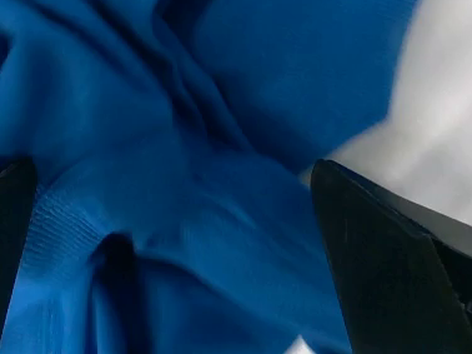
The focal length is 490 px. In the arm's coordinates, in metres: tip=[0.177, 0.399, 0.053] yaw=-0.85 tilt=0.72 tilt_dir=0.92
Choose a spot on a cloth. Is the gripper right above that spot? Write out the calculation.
Cloth: pixel (147, 54)
Going straight down, the gripper lands at: (171, 172)
Error right in the picture ≈ -0.005 m
Error up in the picture ≈ 0.037 m
Picture right, in the arm's axes = (cos(yaw), sin(yaw)) = (cos(-0.85), sin(-0.85)) = (0.660, -0.751)
Picture up, in the arm's axes = (-sin(yaw), cos(yaw)) = (0.751, 0.660)
Move = error right * picture right + error up * picture up = -0.005 * (0.660, -0.751) + 0.037 * (0.751, 0.660) = (0.024, 0.028) m
New position = tip + move = (0.177, 0.399) + (0.024, 0.028) = (0.201, 0.427) m
Length of the move = sqrt(0.024^2 + 0.028^2) = 0.037 m
Lined up (within 0.02 m)? 0.037 >= 0.02, so no
